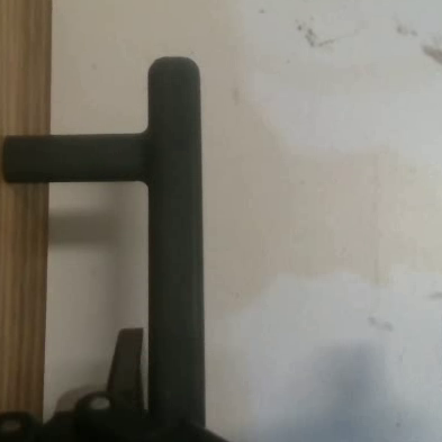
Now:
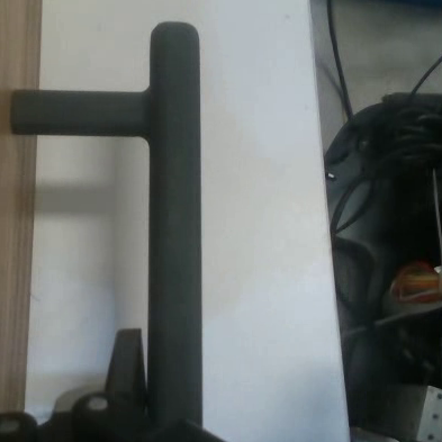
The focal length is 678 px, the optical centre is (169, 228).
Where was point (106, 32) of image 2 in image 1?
out of view
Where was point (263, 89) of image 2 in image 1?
out of view
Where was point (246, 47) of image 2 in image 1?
out of view
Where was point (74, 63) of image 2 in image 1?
out of view
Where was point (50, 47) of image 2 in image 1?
out of view
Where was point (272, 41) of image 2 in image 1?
out of view
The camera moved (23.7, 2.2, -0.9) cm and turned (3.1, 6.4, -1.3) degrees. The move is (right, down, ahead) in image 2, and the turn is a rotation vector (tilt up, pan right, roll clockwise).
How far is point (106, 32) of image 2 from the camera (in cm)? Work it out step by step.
In image 1: out of view, so can't triangulate
Depth: about 28.1 cm
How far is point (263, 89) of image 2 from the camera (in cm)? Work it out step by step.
In image 1: out of view, so can't triangulate
Depth: about 27.9 cm
